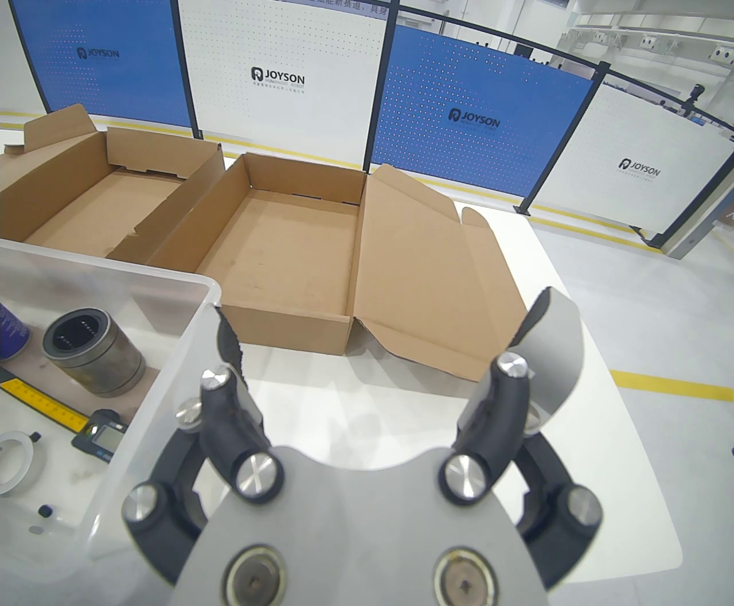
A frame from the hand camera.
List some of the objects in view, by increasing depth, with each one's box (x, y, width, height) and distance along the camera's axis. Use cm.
1. small black plastic part: [514, 433, 86, 156], 5.3 cm
2. metal cylindrical bearing: [42, 308, 104, 90], 19.8 cm
3. open brown cardboard box: [128, 154, 398, 226], 40.7 cm
4. white partition panel: [179, 0, 206, 167], 195.4 cm
5. blue partition panel: [372, 26, 219, 170], 198.9 cm
6. white partition panel: [536, 86, 198, 146], 201.4 cm

